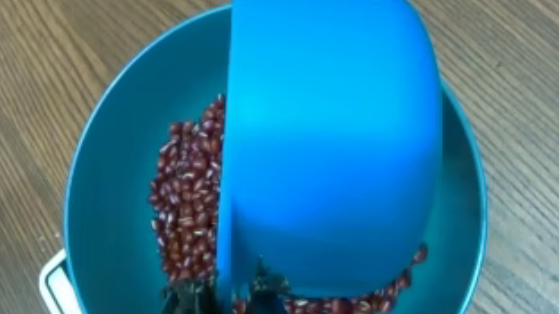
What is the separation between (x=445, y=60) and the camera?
0.33m

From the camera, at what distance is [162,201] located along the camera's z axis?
288 mm

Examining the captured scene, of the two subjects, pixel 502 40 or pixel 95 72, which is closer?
pixel 502 40

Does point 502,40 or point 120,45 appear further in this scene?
point 120,45

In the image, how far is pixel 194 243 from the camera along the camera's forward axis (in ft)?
0.92

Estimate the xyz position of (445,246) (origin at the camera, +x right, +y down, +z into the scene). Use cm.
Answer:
(6.6, 3.5, 24.2)

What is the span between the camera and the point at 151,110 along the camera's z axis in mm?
274

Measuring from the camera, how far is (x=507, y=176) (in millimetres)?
310

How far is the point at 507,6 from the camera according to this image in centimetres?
32.8

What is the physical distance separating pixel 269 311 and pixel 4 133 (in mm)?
350

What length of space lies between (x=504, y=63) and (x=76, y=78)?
263 mm

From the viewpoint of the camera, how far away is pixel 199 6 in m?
0.37

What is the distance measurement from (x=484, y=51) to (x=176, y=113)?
17.4 centimetres

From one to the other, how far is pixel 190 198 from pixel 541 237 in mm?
174

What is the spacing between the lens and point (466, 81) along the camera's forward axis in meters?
0.32

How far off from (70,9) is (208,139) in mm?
177

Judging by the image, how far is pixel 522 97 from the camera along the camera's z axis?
1.039 feet

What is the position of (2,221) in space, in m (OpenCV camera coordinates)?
(-0.177, 0.041, 0.364)

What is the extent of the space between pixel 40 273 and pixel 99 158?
0.13 m

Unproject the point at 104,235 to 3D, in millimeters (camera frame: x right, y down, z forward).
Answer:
(-79, 35, 261)
